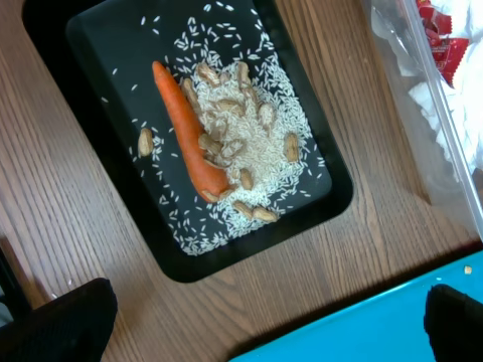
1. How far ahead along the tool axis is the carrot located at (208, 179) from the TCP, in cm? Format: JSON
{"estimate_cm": 20.3}
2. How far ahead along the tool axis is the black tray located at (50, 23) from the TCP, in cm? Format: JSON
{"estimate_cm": 25.1}
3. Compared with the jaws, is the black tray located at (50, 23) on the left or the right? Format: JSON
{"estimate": "left"}
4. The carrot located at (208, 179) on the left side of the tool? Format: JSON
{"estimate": true}
